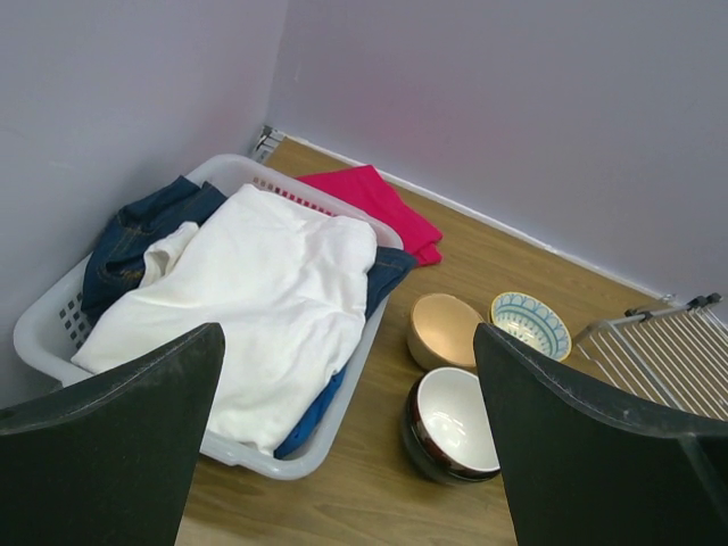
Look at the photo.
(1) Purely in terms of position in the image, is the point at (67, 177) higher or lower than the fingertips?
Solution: higher
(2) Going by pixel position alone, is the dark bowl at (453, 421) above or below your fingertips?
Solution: below
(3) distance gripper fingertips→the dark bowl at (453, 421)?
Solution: 40.5 cm
